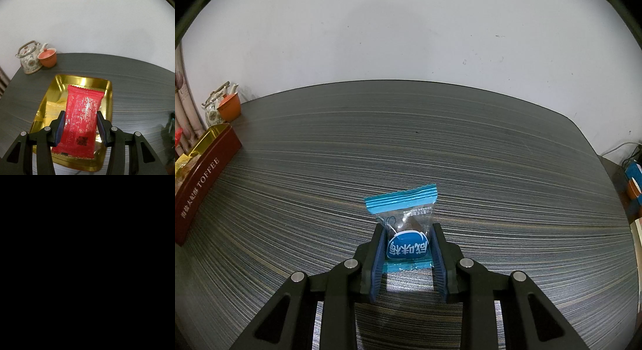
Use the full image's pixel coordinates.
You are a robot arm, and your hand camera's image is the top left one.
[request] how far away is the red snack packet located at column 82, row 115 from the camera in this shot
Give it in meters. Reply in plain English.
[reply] The z-distance from the camera to the red snack packet located at column 82, row 115 is 0.112m.
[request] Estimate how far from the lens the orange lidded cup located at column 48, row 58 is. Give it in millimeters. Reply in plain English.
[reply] The camera is separated from the orange lidded cup located at column 48, row 58 by 287mm.
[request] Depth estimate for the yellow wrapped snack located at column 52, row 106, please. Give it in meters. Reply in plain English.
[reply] From where the picture was taken, the yellow wrapped snack located at column 52, row 106 is about 0.163m away.
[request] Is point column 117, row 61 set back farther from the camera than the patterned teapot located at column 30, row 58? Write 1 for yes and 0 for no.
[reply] 1
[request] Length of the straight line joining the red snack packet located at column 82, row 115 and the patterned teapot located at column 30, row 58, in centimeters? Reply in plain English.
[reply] In the real scene, the red snack packet located at column 82, row 115 and the patterned teapot located at column 30, row 58 are separated by 33.6cm, point to point.
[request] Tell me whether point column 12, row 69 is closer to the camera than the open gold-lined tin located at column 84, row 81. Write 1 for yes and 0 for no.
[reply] 0
